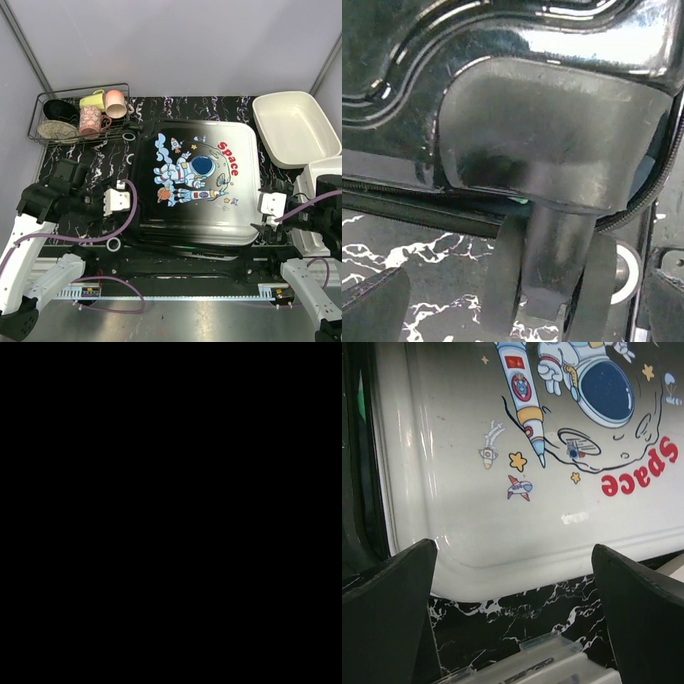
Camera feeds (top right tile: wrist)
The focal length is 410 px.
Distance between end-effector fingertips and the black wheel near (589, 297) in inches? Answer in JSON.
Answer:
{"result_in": 1.3}
